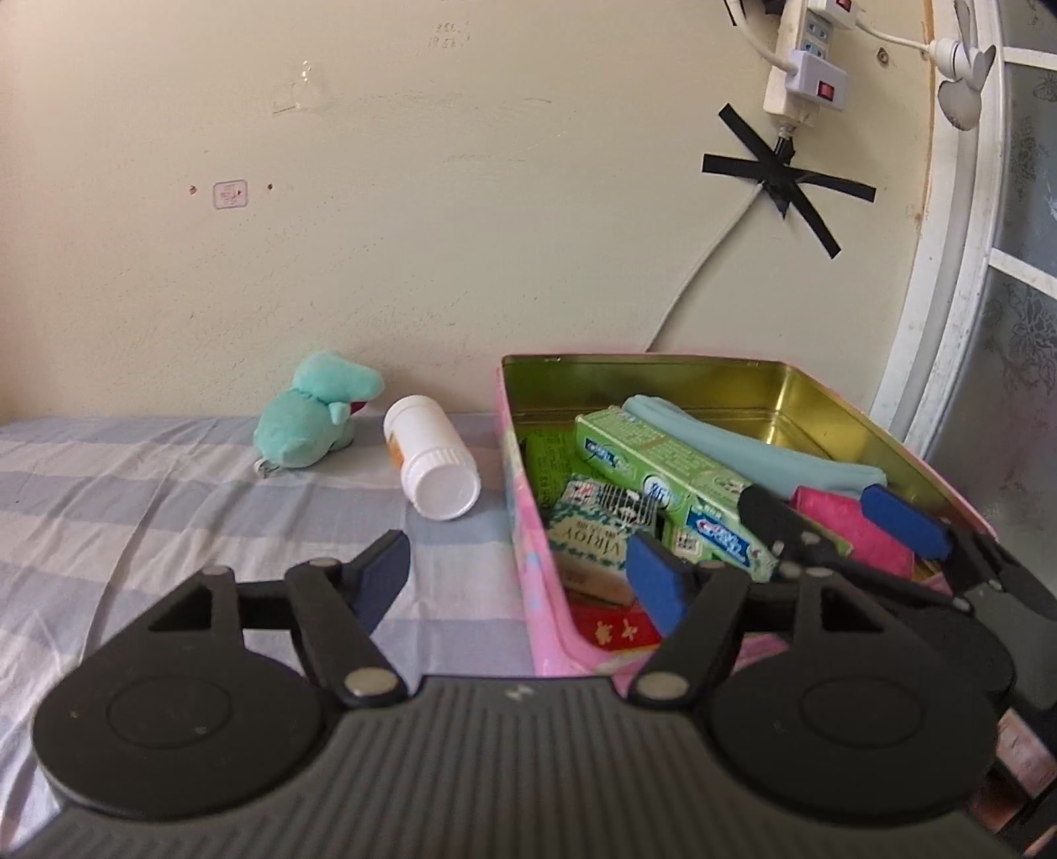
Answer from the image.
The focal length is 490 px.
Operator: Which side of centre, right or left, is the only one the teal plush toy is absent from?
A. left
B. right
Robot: B
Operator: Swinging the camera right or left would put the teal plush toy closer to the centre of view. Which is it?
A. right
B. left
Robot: B
